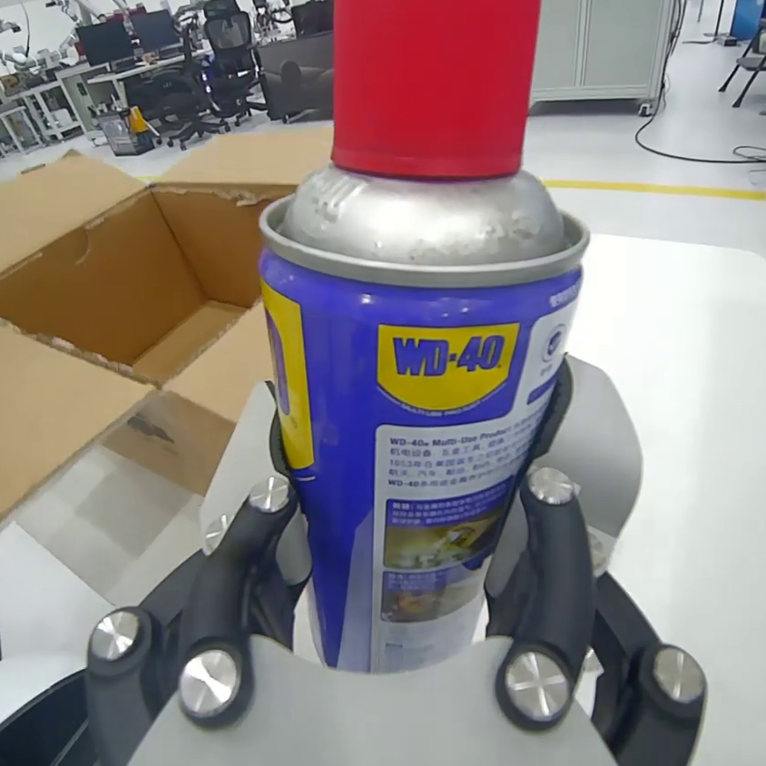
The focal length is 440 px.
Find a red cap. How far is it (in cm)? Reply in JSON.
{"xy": [436, 69], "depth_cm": 6.0}
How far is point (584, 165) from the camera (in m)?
2.327
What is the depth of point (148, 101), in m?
4.050
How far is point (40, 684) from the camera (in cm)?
51.6
